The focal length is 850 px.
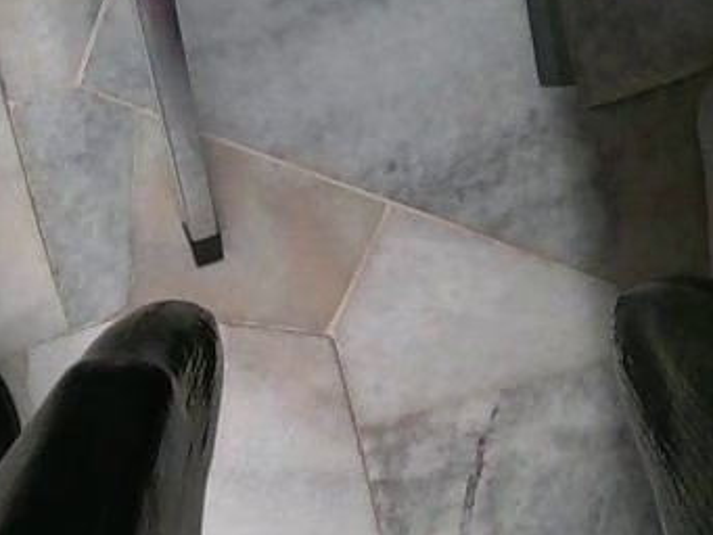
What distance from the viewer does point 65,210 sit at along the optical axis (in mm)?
621

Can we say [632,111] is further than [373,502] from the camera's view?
No

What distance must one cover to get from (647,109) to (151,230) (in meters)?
0.353

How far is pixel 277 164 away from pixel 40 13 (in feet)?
0.681

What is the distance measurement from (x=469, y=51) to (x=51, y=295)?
380 mm

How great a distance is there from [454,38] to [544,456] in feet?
1.151

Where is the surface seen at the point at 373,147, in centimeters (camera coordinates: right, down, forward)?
(1.2, -9.4, 67.7)

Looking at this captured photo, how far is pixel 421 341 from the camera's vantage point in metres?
0.690

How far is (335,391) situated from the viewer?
2.211 ft

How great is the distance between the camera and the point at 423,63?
0.685m

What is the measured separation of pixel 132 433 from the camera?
2.64 inches

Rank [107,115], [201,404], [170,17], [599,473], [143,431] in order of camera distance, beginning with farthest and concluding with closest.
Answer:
[599,473] → [107,115] → [170,17] → [201,404] → [143,431]

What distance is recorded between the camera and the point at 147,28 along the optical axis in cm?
41.1

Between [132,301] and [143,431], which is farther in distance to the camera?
[132,301]

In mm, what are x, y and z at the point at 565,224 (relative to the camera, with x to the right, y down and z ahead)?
(171, -34, 718)

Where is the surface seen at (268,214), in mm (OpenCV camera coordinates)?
(-69, -41, 657)

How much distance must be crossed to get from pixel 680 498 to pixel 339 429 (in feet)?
1.973

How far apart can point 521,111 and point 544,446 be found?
0.277m

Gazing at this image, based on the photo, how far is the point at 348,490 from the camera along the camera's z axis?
0.678 meters

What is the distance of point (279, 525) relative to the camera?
2.181 feet

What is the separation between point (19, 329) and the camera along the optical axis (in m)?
0.614

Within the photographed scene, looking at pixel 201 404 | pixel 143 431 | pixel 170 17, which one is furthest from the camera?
pixel 170 17

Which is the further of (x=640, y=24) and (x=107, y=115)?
(x=107, y=115)
